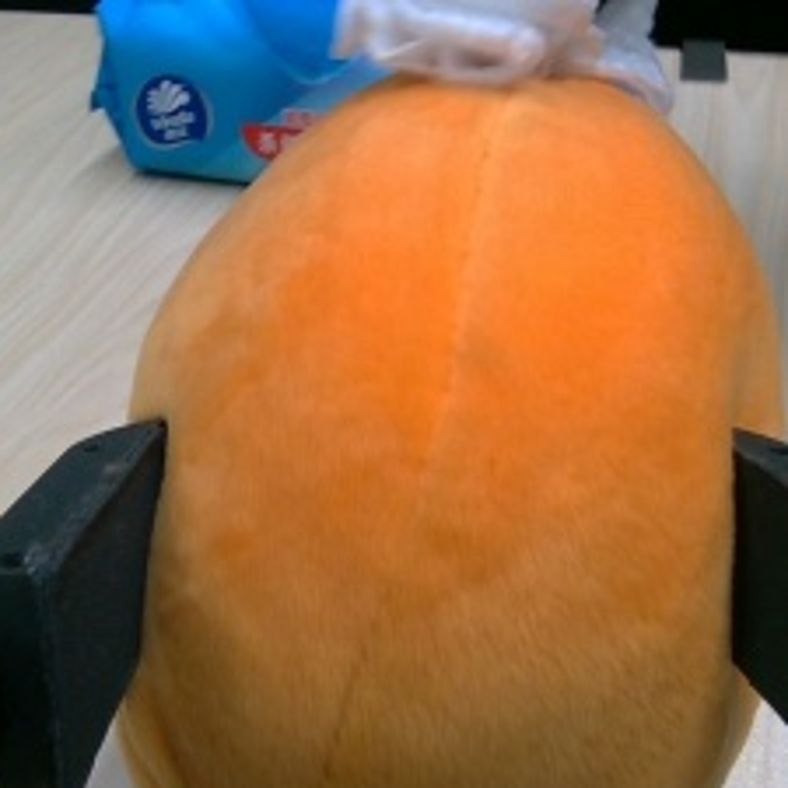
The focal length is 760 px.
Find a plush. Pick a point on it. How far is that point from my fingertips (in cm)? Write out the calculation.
Where the fingertips would meet: pixel (422, 471), depth ≈ 11.4 cm
Plush: pixel (457, 369), depth ≈ 7.3 cm
Ahead = object depth - fingertip depth = 7.3 - 11.4 = -4.1 cm
Right of the fingertips ≈ 0.0 cm
Down from the fingertips ≈ -1.2 cm
Straight-line distance = sqrt(ahead^2 + right^2 + down^2) = sqrt((-4.1)^2 + 0.0^2 + (-1.2)^2) = 4.3 cm
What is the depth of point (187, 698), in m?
0.079
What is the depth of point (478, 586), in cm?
6.9
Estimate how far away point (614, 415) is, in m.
0.074
